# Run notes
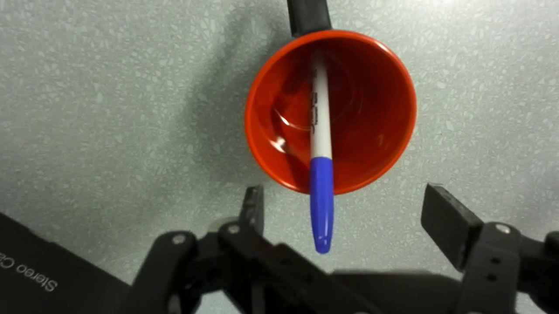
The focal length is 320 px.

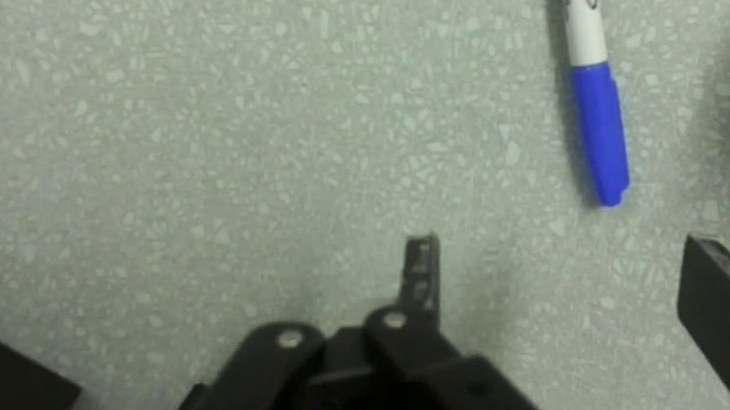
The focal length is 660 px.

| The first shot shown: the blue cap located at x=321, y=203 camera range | 181mm |
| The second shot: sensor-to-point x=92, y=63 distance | 255mm |
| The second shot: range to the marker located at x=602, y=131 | 224mm |
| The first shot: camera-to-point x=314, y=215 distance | 182mm |
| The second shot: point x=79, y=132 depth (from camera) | 264mm |
